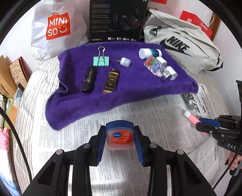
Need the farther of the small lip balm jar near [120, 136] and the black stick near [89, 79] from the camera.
The black stick.
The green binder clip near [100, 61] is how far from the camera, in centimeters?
Around 22.1 centimeters.
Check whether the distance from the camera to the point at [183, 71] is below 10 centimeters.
No.
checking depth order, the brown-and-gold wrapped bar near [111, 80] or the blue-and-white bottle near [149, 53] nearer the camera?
The brown-and-gold wrapped bar.
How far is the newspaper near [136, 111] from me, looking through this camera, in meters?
Around 0.179 meters.
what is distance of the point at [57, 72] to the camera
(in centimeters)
Around 21.4 centimeters.
